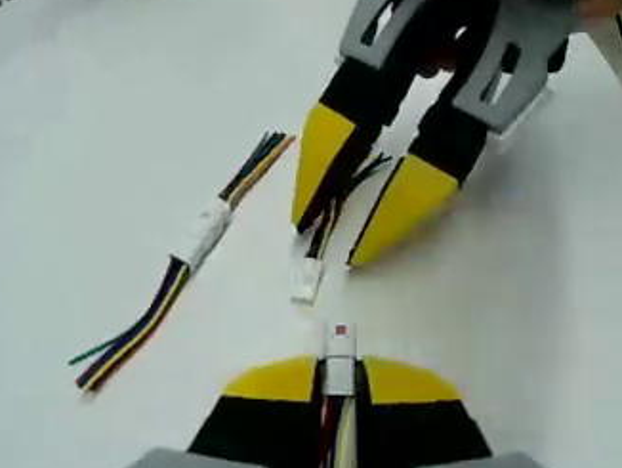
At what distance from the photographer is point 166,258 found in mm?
170

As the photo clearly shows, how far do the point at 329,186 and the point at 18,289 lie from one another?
0.528ft

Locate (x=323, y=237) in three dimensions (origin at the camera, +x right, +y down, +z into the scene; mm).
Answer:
(5, 2, 170)

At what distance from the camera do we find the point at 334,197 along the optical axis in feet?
0.56

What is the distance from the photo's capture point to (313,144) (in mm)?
153

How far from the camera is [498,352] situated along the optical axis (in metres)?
0.13

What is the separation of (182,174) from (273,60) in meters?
0.14

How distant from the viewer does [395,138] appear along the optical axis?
0.22 meters

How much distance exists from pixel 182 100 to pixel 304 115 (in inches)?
3.54

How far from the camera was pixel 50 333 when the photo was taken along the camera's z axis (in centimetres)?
14.6

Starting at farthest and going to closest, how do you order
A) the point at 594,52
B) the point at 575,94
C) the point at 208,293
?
the point at 594,52, the point at 575,94, the point at 208,293

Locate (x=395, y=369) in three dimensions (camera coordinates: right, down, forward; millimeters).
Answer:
(22, 37, 104)

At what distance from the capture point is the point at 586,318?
134 millimetres

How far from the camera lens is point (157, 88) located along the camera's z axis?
0.27 meters

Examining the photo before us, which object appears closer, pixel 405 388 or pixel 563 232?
pixel 405 388

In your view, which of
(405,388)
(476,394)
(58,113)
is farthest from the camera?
(58,113)

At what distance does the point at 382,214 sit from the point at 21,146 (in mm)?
265

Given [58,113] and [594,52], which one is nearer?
[58,113]

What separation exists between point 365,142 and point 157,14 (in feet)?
1.24

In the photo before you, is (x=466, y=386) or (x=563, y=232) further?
(x=563, y=232)

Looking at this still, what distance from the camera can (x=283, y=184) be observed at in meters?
0.20

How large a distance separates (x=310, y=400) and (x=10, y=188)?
23.7 cm

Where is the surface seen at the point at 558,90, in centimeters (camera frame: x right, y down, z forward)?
(18.4, -10.1, 24.4)
